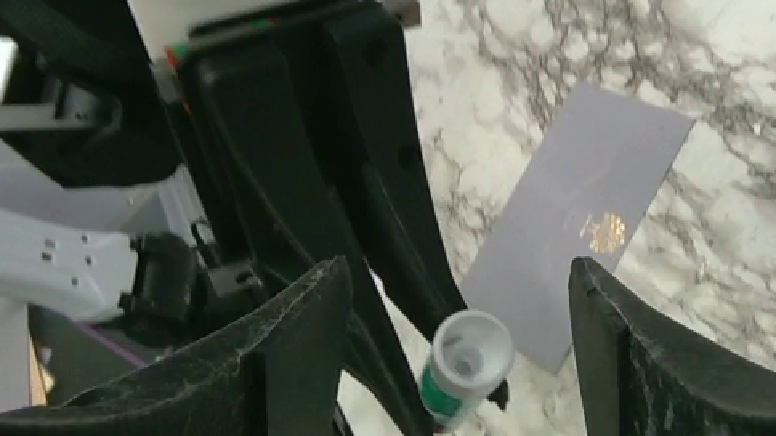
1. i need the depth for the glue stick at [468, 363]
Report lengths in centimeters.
15 cm.
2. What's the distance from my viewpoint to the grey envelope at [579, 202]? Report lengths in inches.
20 in.
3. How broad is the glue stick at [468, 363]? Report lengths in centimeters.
2 cm.
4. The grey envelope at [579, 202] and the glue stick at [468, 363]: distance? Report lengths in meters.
0.36 m.
